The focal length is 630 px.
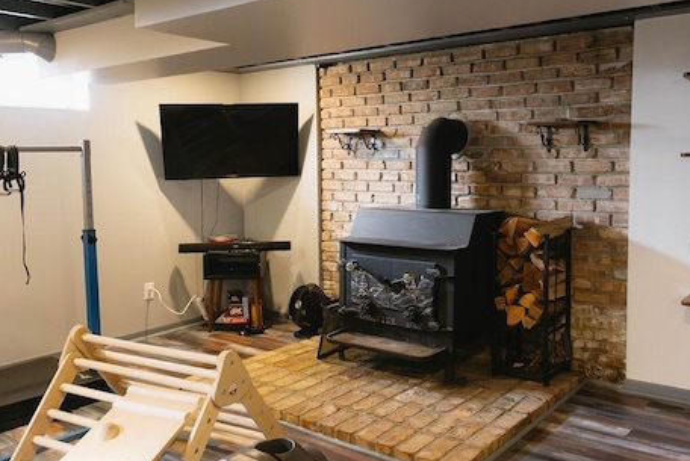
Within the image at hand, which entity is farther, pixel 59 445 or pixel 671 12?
pixel 671 12

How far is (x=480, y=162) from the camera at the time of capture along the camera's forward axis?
4.14 metres

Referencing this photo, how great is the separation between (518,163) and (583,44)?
816 millimetres

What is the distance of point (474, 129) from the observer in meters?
4.13

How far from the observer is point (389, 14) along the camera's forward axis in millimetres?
2708

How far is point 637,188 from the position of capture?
137 inches

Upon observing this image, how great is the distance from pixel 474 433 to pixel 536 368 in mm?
987

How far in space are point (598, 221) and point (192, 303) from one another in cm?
337

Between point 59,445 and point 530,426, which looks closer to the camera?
point 59,445

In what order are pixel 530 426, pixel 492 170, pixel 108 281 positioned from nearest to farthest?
1. pixel 530 426
2. pixel 492 170
3. pixel 108 281

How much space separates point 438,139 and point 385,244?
74 centimetres

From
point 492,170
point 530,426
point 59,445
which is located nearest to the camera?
point 59,445

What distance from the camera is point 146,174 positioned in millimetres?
5052

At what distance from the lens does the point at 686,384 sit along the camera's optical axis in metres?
3.40

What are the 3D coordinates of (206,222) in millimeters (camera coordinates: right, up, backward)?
(-1184, 68, -5512)

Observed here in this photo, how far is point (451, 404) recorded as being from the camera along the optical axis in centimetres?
339

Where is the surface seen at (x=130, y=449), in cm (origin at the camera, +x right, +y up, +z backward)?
(-77, -80, -238)

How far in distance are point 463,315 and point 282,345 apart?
5.28 ft

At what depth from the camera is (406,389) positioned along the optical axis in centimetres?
363

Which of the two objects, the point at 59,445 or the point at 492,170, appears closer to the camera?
the point at 59,445

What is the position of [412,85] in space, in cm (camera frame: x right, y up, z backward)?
(48, 103, -441)

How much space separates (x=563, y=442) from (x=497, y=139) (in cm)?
190

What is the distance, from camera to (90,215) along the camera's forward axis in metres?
3.65
